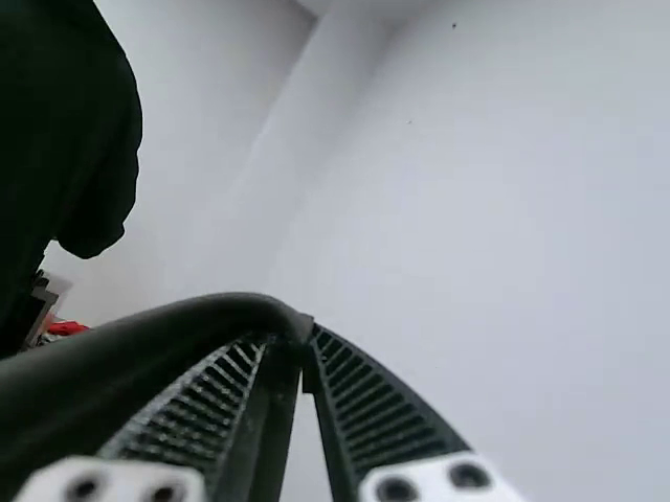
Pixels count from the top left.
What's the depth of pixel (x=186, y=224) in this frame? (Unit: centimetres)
86.6 centimetres.
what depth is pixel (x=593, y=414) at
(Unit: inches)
9.2 inches.
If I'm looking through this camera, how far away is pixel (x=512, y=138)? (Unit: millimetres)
383 millimetres.
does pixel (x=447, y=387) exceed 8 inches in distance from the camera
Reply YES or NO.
YES.
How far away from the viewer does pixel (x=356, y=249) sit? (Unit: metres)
0.498 metres.
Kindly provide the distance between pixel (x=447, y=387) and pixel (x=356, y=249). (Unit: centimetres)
20.8 centimetres.
